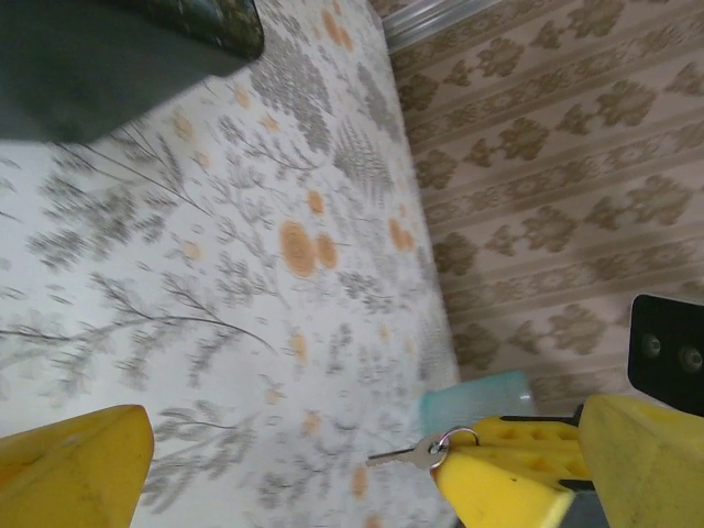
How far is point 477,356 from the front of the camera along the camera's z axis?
2.025 ft

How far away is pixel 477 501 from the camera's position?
134 millimetres

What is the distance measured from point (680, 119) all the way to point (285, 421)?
612 mm

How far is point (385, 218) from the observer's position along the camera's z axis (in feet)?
1.55

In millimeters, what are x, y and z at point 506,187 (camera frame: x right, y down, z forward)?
(222, -114, 631)

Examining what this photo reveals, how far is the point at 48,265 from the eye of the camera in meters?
0.15

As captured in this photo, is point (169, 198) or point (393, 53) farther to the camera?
point (393, 53)

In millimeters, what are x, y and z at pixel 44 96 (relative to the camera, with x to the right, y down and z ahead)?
(-88, -48, 120)

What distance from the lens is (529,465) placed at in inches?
5.55

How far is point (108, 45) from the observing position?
0.10m

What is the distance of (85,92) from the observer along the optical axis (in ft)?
0.41

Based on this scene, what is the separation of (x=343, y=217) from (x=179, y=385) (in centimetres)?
22.3

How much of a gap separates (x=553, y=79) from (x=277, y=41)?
455 millimetres

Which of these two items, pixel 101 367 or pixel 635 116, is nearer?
pixel 101 367

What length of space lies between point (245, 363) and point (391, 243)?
10.80 inches

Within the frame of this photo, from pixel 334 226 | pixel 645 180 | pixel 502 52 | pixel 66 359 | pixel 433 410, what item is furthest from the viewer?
pixel 502 52

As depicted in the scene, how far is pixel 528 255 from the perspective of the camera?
60.5cm

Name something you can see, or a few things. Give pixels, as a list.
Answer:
- key [403,452]
